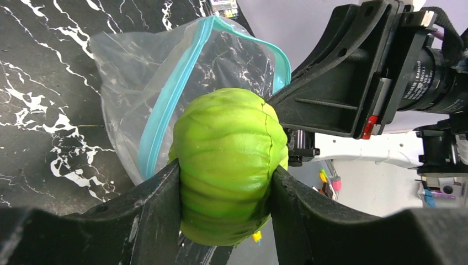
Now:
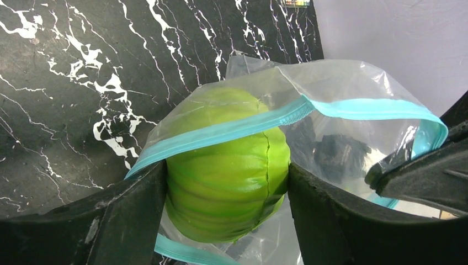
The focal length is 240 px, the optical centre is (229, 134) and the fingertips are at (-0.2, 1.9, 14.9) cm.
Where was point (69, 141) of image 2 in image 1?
[28, 183]
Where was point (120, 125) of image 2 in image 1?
[77, 159]
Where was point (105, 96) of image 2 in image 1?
[56, 136]
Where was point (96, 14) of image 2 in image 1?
[31, 64]
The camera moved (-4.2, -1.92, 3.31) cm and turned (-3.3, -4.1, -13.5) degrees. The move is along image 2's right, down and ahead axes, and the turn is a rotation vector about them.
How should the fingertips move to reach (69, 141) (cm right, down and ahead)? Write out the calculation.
In image 1: (28, 183)
Lens distortion: small
Without the rotation = (28, 183) rotated by (3.3, 4.1, 13.5) degrees = (52, 123)
Disparity in y = 123 - 141 = -18 px
Pixels from centre = 123 - 134 = -11 px
Depth = (focal length * move down - pixels from centre * move ahead) / disparity = (240 * (-1.92) - (-11) * 3.31) / (-18) = (-460.8 - (-36.41)) / (-18) = -424.39 / (-18) = 23.6 cm
Right of the camera ~ -16.0 cm
Down from the camera ~ 0.6 cm
From the fingertips = (right, down, depth) - fingertips = (-16.0, 0.6, 23.6) - (-0.2, 1.9, 14.9) = (-15.8, -1.3, 8.7) cm
Between the fingers? no
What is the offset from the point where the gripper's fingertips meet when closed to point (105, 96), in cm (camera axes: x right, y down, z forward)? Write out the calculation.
In image 1: (56, 136)
Lens distortion: small
Without the rotation = (56, 136) rotated by (3.3, 4.1, 13.5) degrees = (85, 86)
Disparity in x = 85 - 105 = -20 px
Pixels from centre = 85 - 229 = -144 px
Depth = (focal length * move right - pixels from centre * move ahead) / disparity = (240 * (-4.2) - (-144) * 3.31) / (-20) = (-1008 - (-476.64)) / (-20) = -531.36 / (-20) = 26.6 cm
Right of the camera ~ -14.0 cm
Down from the camera ~ -4.3 cm
From the fingertips = (right, down, depth) - fingertips = (-14.0, -4.3, 26.6) - (-0.2, 1.9, 14.9) = (-13.8, -6.2, 11.7) cm
Between the fingers? no
